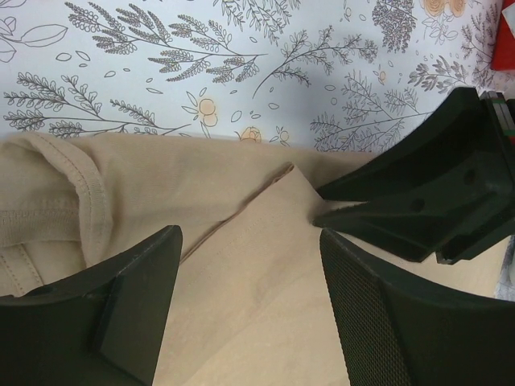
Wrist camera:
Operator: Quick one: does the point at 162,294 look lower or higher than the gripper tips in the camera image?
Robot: lower
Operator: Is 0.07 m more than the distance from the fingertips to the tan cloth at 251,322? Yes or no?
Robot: no
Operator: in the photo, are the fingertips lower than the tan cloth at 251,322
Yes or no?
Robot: no
